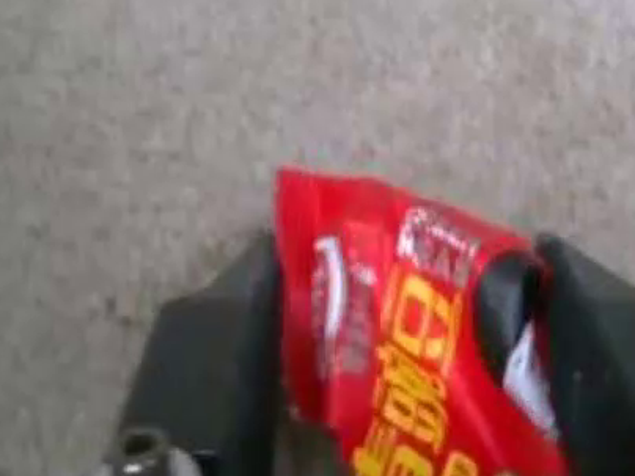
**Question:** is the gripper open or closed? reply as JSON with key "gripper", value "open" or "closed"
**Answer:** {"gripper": "closed"}

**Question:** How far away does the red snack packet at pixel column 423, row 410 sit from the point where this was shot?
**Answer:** roughly 4.6 in

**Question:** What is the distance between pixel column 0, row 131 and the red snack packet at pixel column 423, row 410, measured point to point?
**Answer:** roughly 3.2 in

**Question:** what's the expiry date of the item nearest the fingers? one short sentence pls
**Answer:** Can't tell its expiry date from this photo.

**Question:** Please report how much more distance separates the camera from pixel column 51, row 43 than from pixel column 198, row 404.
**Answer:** roughly 1.8 in

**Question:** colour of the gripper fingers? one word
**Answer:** Black

